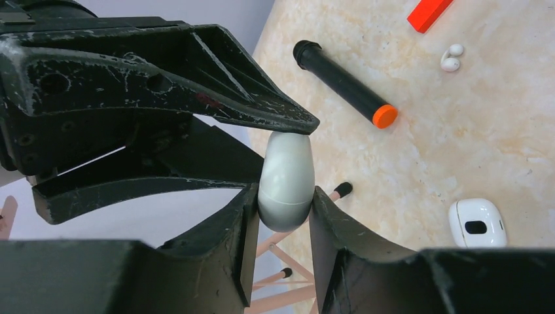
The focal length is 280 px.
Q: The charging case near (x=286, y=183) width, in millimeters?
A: 23
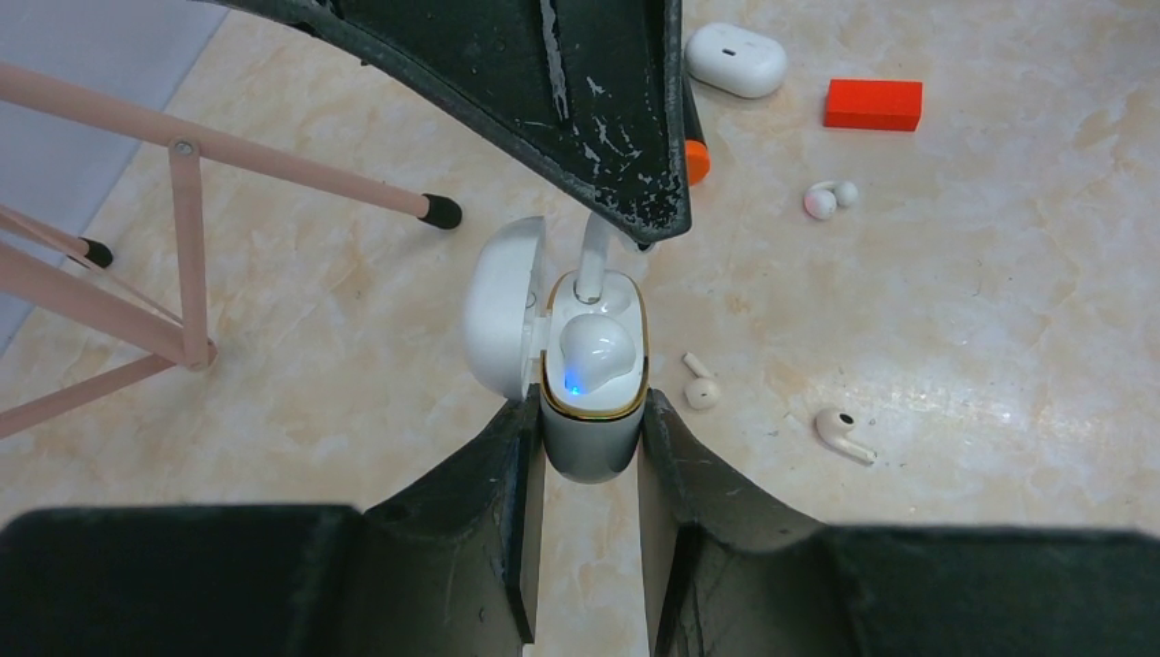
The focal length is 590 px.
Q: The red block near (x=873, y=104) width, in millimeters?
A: 28
